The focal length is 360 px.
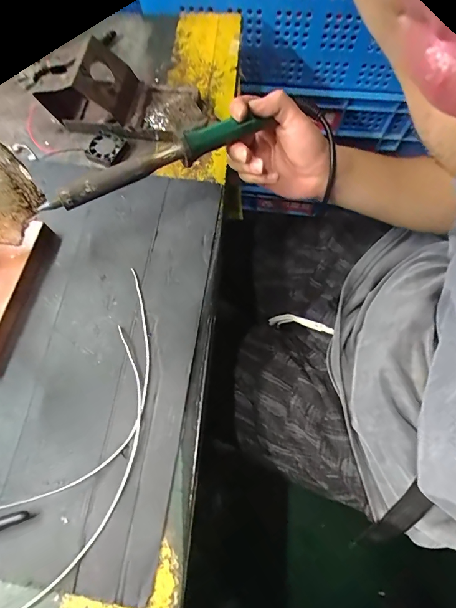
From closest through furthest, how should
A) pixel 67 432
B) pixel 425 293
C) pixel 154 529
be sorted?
pixel 154 529 < pixel 67 432 < pixel 425 293

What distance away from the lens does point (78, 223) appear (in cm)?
38.7

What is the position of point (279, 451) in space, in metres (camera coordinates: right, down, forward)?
(0.061, 0.176, 0.425)

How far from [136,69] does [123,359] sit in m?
0.381

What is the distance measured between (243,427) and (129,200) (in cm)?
30.8

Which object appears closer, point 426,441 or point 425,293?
point 426,441

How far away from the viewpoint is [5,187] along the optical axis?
323 millimetres

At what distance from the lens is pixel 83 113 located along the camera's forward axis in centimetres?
45.7

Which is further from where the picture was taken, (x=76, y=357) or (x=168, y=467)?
(x=76, y=357)

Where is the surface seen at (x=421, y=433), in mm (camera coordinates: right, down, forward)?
(148, 99, 273)

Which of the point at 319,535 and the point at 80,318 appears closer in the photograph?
the point at 80,318

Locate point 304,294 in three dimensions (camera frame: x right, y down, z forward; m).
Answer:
(0.111, -0.014, 0.513)

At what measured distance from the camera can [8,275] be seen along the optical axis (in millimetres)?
365

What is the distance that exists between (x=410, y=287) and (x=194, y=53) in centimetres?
42.1

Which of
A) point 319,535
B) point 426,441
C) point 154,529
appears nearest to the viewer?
point 426,441

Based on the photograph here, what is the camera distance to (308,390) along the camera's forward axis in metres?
0.421

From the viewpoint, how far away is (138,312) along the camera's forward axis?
14.37 inches

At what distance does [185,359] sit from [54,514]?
0.172 meters

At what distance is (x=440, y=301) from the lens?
360mm

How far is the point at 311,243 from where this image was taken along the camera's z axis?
51.6cm

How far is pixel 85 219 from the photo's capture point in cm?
39.1

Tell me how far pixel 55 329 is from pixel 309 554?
0.890 meters

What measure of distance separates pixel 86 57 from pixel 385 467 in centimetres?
53.5
